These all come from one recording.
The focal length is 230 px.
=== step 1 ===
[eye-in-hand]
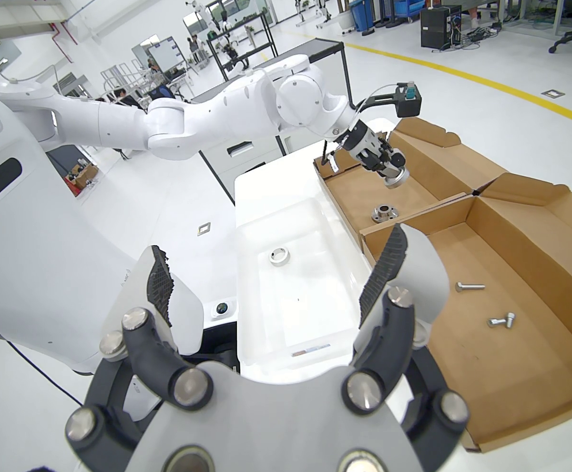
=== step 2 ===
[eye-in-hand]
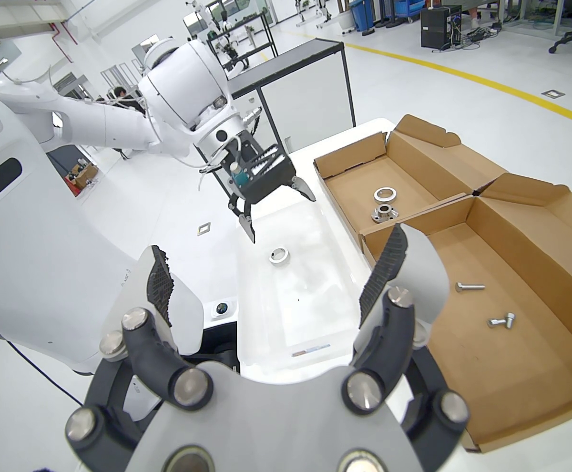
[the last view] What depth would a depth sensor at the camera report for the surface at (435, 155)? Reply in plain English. Its depth is about 537 millimetres.
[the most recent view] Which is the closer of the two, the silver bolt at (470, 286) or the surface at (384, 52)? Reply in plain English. It looks like the silver bolt at (470, 286) is nearer.
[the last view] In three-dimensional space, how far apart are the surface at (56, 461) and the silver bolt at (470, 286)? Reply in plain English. That's roughly 2256 millimetres.
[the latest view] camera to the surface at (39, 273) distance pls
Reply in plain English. Looks like 289 millimetres.
